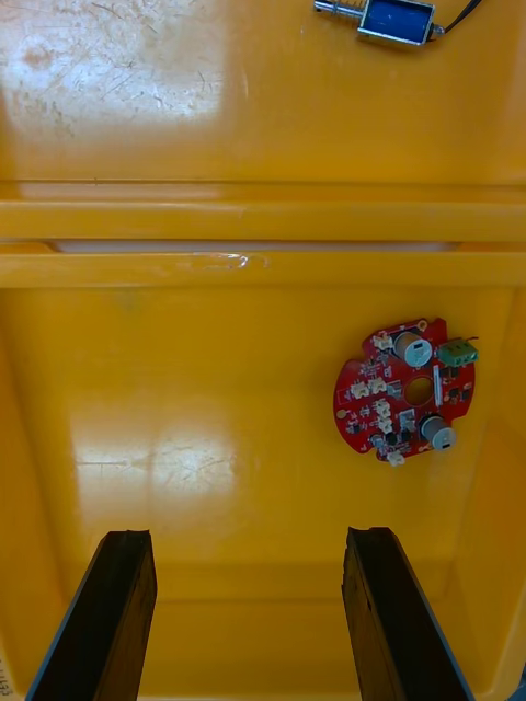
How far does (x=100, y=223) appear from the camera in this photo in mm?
170

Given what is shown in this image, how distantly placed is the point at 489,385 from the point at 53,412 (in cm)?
27.7

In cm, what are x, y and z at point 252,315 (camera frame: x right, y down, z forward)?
(0.0, -1.4, 25.0)

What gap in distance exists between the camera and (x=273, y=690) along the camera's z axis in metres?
0.295

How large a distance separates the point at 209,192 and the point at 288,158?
4.5 cm

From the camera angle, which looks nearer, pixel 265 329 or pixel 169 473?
pixel 265 329

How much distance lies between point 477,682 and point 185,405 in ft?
0.916

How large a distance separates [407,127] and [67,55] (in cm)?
16.9

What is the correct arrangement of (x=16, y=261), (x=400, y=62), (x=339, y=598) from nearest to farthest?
(x=16, y=261), (x=400, y=62), (x=339, y=598)

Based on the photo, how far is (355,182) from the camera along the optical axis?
22.5 centimetres

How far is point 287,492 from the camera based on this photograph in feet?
0.977

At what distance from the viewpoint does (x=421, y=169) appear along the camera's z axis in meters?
0.223

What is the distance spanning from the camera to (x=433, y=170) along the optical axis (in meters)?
0.223

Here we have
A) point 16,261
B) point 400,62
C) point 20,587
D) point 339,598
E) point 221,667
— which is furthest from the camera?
point 339,598

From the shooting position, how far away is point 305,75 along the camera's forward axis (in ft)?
0.678

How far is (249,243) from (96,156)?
0.347ft

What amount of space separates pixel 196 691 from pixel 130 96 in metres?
0.375

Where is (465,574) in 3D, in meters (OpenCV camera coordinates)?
(0.155, 0.171, 0.311)

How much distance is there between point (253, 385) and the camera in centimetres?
26.7

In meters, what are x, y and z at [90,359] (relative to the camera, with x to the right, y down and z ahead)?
(-0.099, 0.012, 0.261)

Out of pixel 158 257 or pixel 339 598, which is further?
pixel 339 598

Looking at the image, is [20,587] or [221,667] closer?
[20,587]

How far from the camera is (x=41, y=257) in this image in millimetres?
174
